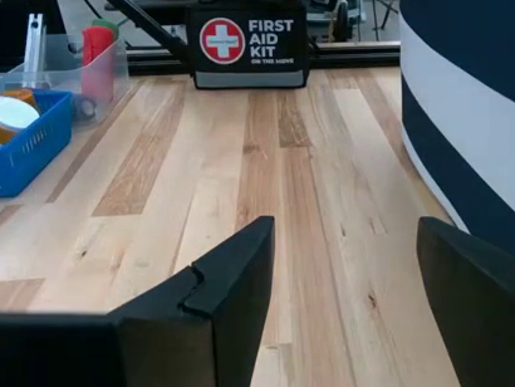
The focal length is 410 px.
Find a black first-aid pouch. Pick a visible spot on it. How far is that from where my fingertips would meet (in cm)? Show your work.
Where the fingertips would meet: pixel (346, 232), depth ≈ 10.9 cm
Black first-aid pouch: pixel (248, 35), depth ≈ 59.5 cm
Ahead = object depth - fingertip depth = 59.5 - 10.9 = 48.6 cm
Right of the fingertips ≈ -9.7 cm
Down from the fingertips ≈ -20.4 cm
Total distance = √(ahead² + right² + down²) = √(48.6² + (-9.7)² + (-20.4)²) = 53.6 cm
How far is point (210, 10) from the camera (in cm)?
58.1
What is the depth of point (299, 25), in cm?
59.3
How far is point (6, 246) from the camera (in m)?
0.335
